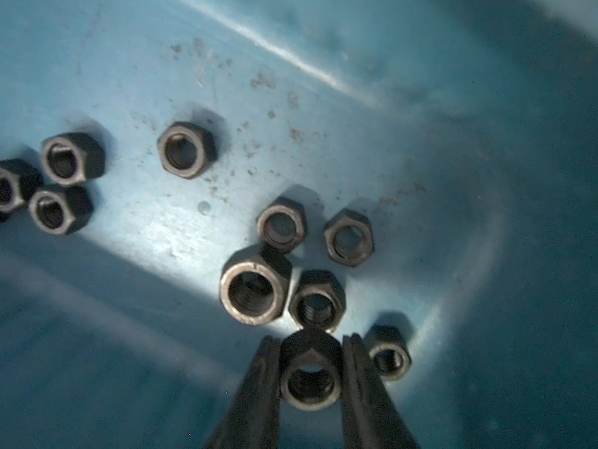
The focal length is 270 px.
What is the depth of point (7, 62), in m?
0.10
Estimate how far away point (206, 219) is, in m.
0.11
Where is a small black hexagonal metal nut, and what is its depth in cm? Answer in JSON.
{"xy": [61, 207], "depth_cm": 11.4}
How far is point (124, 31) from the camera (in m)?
0.10
